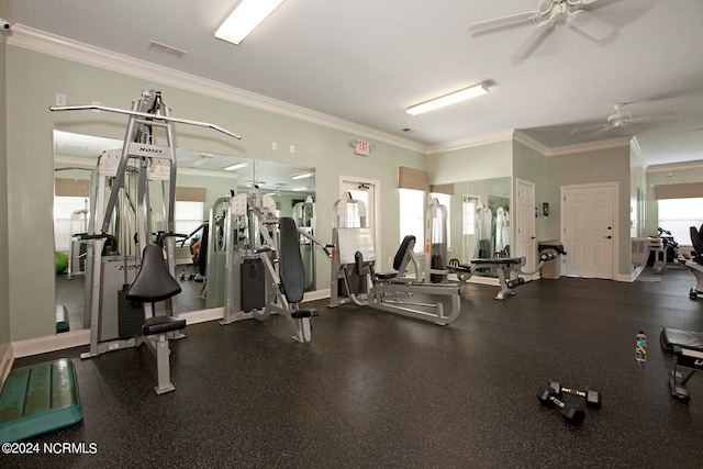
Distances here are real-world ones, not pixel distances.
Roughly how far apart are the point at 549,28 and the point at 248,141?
3.39 metres

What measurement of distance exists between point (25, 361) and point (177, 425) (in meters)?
1.93

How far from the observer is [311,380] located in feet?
7.67

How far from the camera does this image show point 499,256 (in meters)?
6.25

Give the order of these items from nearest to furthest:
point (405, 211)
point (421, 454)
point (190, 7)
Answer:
point (421, 454), point (190, 7), point (405, 211)

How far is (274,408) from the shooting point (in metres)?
1.99

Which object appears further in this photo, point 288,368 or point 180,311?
point 180,311

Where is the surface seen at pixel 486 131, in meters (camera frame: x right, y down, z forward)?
(2.47, -1.90, 5.98)

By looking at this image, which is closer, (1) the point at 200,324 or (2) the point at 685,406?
(2) the point at 685,406

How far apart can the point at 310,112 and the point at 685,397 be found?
4835 mm

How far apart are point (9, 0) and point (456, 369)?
14.4 ft

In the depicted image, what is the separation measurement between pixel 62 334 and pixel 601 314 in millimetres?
5854

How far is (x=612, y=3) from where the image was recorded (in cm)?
256

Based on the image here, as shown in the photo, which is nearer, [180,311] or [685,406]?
[685,406]

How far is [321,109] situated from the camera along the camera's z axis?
4820 mm

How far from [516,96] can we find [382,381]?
4.11 metres

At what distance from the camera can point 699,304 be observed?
451 centimetres

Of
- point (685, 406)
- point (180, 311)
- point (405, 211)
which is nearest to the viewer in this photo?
point (685, 406)

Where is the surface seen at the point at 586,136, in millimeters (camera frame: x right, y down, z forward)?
(4510, -1880, 6254)

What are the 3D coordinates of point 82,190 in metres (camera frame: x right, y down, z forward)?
(-2.51, -0.41, 3.04)

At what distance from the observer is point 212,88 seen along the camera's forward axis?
3.89 m

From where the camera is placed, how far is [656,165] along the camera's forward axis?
31.0 ft

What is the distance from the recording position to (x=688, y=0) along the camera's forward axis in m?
2.51
